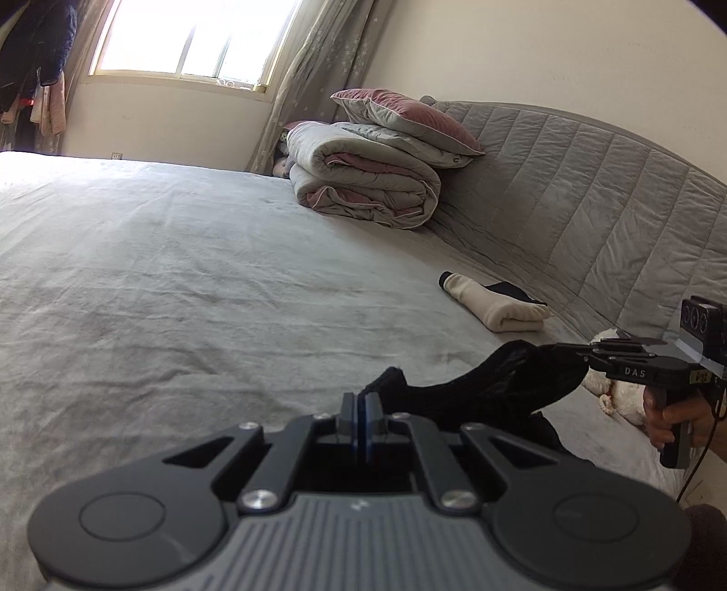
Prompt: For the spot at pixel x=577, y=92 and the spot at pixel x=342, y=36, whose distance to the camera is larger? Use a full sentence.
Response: In this photo, of the spot at pixel x=577, y=92 and the spot at pixel x=342, y=36, the more distant one is the spot at pixel x=342, y=36.

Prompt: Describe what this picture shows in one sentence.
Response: A hand-held gripper on the right holds a dark cloth over a bed with a grey sheet, a padded headboard and a stack of folded bedding, while another gripper is seen in the foreground.

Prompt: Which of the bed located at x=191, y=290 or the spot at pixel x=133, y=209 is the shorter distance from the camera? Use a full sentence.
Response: Of the bed located at x=191, y=290 and the spot at pixel x=133, y=209, nearest the camera position is the bed located at x=191, y=290.

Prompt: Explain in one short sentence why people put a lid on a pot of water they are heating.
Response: A lid traps heat so the water boils sooner.

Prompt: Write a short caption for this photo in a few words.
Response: Grippers handling cloth on a bed

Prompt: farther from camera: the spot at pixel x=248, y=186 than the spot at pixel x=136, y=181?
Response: yep

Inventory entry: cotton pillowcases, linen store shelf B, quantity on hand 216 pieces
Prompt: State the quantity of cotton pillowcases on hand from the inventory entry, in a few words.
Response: 216 pieces

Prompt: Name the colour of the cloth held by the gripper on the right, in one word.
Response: Black

